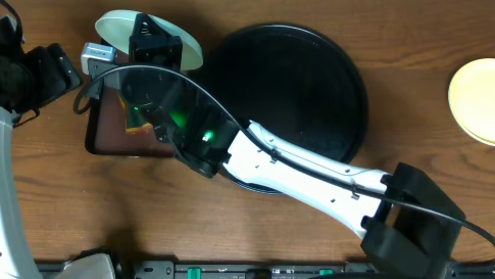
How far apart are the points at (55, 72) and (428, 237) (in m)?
0.48
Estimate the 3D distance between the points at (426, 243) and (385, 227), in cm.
6.9
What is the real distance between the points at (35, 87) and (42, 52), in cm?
5.4
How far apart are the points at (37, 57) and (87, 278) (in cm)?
29.0
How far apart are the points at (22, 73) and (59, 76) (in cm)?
5.9
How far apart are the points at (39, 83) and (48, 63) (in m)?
0.03
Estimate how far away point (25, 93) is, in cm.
55.5
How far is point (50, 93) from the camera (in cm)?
60.8
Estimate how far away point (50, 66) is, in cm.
60.8
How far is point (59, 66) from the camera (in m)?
0.63
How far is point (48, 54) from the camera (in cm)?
60.8
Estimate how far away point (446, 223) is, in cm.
47.0
